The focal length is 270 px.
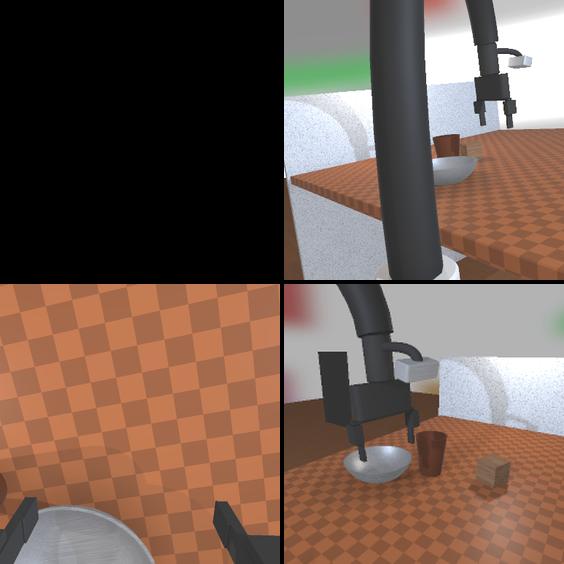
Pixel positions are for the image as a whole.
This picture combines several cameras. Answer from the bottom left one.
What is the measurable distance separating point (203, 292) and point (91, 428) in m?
0.156

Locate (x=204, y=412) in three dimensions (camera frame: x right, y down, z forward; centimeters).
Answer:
(5.9, -1.1, 25.6)

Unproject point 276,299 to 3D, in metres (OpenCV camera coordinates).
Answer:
(0.112, -0.103, 0.233)

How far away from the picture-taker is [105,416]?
0.847ft

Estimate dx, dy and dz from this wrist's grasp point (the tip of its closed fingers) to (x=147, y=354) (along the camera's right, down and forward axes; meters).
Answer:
(0.014, -0.110, 0.094)

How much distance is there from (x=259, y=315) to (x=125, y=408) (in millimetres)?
139

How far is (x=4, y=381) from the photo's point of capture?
0.824 feet

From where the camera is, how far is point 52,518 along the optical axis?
273 mm

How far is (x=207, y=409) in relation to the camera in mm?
255

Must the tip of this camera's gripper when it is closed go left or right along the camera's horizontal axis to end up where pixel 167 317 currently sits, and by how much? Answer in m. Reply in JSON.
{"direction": "right", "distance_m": 0.032}

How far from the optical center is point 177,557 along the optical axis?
294 mm

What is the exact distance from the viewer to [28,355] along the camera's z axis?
0.245 meters

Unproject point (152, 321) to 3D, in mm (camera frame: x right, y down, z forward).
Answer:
(11, -89, 238)

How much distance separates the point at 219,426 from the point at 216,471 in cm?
4.6

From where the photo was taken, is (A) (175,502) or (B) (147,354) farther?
(A) (175,502)

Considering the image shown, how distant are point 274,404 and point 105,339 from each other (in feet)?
0.534

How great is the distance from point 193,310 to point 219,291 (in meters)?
0.025

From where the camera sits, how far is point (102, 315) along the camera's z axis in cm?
23.7

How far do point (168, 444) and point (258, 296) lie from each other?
14.7cm

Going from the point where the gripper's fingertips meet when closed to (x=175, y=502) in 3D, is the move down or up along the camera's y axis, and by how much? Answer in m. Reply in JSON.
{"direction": "down", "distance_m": 0.032}

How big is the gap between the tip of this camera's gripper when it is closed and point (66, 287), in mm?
193

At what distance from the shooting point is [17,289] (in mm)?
232

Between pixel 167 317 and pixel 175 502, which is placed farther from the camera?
pixel 175 502

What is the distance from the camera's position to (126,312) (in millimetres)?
236
